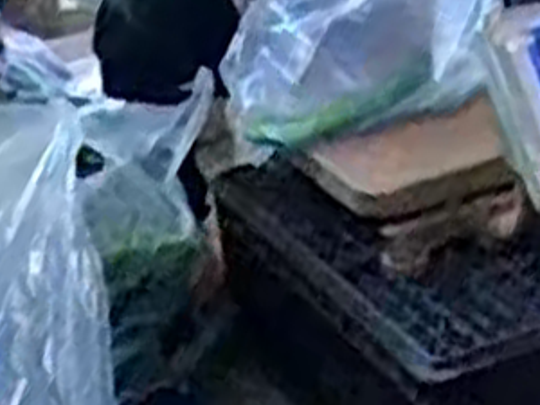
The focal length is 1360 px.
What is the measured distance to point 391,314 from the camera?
129.0 cm

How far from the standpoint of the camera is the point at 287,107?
1470 millimetres

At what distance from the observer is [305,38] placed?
1.421 m

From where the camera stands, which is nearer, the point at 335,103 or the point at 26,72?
the point at 335,103

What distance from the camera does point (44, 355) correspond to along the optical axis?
622mm

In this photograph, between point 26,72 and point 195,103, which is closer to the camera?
point 195,103

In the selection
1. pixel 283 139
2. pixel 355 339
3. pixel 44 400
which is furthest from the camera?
pixel 283 139

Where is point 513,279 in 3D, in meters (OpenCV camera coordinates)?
(0.239, 0.076, 1.322)

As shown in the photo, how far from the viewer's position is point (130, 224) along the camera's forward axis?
4.437 feet

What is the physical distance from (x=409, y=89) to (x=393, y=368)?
0.374 m

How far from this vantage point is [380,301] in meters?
1.301

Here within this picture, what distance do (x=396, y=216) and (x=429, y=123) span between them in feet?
0.456

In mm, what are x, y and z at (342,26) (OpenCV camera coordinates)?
(78, -189, 1454)

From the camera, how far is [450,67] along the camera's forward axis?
1.484 m

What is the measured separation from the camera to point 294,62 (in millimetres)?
1467

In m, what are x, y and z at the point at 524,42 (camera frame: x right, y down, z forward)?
(0.178, -0.112, 0.942)

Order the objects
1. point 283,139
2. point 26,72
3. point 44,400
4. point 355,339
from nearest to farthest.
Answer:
point 44,400 → point 355,339 → point 283,139 → point 26,72

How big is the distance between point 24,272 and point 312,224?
892 millimetres

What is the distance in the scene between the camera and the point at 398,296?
1307mm

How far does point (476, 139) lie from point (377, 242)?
15.3 cm

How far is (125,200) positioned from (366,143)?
0.974 ft

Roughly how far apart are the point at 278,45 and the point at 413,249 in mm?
261

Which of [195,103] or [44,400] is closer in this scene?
[44,400]
